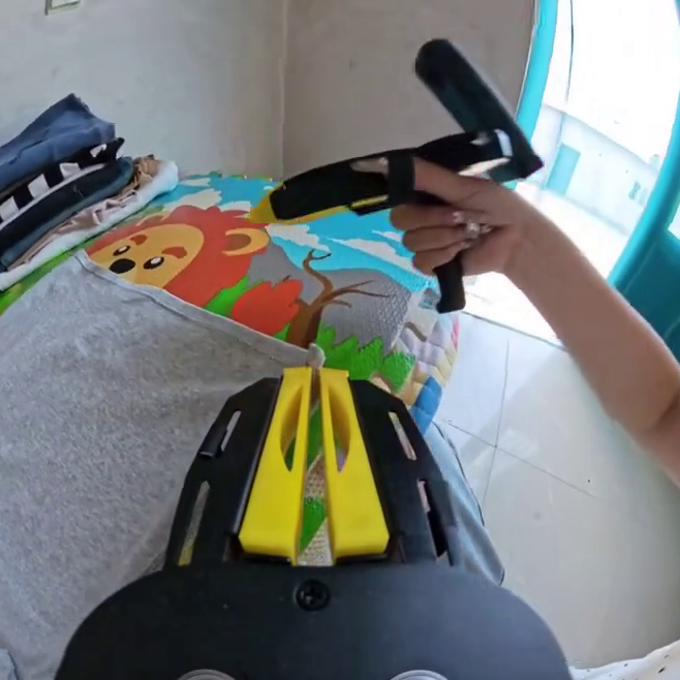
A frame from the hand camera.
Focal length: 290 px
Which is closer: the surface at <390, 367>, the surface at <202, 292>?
surface at <390, 367>

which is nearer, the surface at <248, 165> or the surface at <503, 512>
surface at <503, 512>

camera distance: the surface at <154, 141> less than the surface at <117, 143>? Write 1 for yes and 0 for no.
0

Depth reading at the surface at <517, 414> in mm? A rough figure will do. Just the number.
1210

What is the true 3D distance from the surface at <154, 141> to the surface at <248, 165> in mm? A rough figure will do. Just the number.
538

